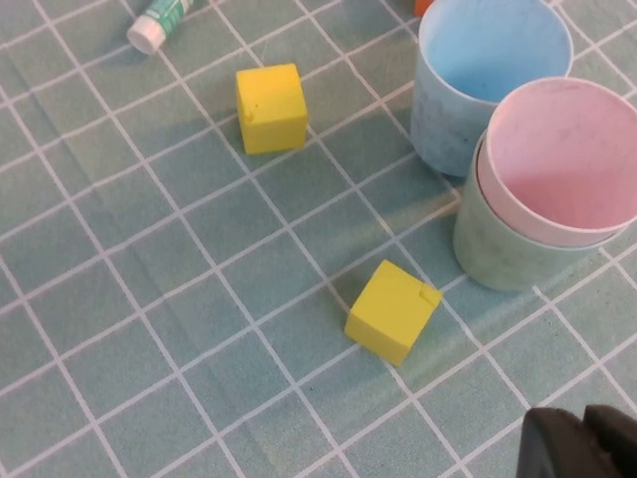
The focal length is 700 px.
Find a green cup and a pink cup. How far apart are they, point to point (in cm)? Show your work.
Green cup: pixel (505, 253), depth ~ 33.2 cm
Pink cup: pixel (572, 162), depth ~ 35.0 cm
Difference across the image ~ 6.0 cm
Depth difference = 35.0 - 33.2 = 1.8 cm
Straight-line distance = sqrt(difference across the image**2 + depth difference**2) = sqrt(6.0**2 + 1.8**2) = 6.3 cm
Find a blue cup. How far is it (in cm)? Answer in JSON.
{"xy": [482, 69], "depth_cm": 40.7}
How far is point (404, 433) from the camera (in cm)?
35.8
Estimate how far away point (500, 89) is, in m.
0.411
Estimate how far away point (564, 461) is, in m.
0.094
